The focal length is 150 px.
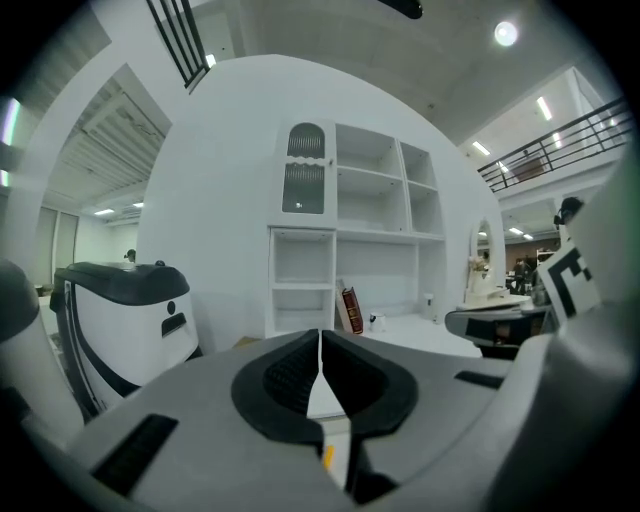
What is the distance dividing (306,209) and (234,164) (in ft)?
2.326

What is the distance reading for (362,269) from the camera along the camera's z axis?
3.084 feet

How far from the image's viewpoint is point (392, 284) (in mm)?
962

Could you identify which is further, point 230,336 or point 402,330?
point 230,336

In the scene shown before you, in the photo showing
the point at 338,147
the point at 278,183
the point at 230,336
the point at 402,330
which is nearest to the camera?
the point at 278,183

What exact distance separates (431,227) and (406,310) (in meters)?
0.605

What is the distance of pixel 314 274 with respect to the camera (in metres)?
0.887

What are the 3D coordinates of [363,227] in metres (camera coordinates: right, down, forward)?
(0.290, -0.183, 0.951)

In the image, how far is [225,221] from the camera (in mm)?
844

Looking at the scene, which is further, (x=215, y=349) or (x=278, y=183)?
(x=215, y=349)

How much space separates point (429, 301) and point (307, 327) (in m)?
0.817

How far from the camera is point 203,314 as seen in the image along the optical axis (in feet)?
2.609

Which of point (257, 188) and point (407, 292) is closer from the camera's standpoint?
point (257, 188)

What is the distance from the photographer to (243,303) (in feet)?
2.743

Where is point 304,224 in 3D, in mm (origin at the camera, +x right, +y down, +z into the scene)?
(-61, -134, 636)

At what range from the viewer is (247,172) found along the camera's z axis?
87.3 cm

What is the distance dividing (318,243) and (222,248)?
1.945 feet

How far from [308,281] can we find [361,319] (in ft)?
1.219

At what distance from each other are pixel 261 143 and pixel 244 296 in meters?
1.050

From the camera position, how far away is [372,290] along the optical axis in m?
0.940

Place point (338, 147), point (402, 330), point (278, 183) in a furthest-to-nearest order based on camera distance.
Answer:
1. point (338, 147)
2. point (402, 330)
3. point (278, 183)

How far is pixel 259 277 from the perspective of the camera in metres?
0.857

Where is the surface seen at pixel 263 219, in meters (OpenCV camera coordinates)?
(-0.337, -0.220, 0.875)
